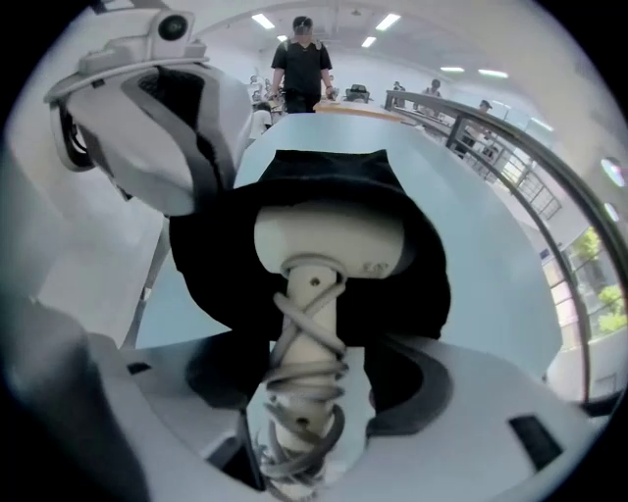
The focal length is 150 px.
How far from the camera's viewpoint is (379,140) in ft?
1.29

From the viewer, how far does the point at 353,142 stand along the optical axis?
0.37 metres

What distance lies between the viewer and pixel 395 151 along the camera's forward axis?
34.8 cm

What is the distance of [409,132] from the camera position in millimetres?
523

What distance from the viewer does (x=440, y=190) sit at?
9.82 inches

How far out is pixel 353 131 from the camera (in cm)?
43.9

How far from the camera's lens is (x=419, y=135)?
1.697ft
